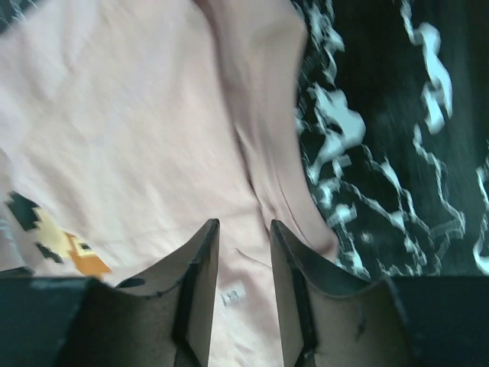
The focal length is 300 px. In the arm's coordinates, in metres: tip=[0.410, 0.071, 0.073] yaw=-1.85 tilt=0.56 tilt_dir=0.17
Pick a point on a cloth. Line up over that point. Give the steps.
Cloth: at (148, 121)
Where the gripper would land: (267, 185)
Offset right in the picture: about -0.087 m
Offset up in the picture: about 0.039 m
Picture right, in the arm's axes = (cos(yaw), sin(yaw)) = (cos(-1.85), sin(-1.85)) = (-0.276, -0.961)
Picture up, in the arm's axes = (-sin(yaw), cos(yaw)) = (0.961, -0.276)
Move = offset right * picture right + offset up * picture up = -0.087 * (-0.276, -0.961) + 0.039 * (0.961, -0.276) = (0.061, 0.073) m
New position = tip + move = (0.410, 0.071) + (0.061, 0.073) = (0.471, 0.144) m
Distance to move = sqrt(0.061^2 + 0.073^2) = 0.095 m
Lined up before moving (within 0.02 m)? 0.095 >= 0.02, so no
